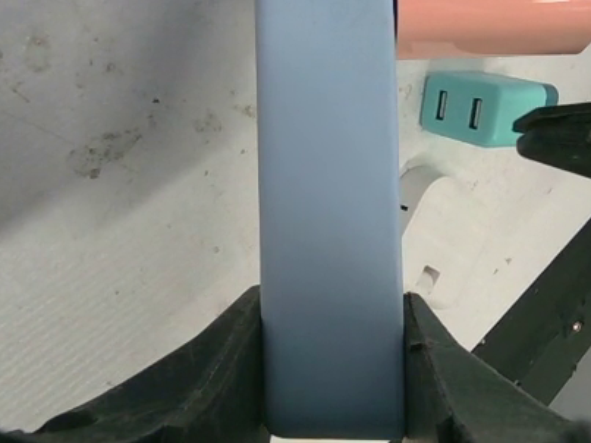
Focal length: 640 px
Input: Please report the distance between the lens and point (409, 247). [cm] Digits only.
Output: 27.4
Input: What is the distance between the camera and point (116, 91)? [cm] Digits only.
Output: 18.8
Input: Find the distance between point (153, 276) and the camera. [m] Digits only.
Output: 0.215
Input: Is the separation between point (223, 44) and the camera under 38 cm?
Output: yes
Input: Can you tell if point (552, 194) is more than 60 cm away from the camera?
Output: no
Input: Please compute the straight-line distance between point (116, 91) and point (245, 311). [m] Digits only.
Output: 0.093
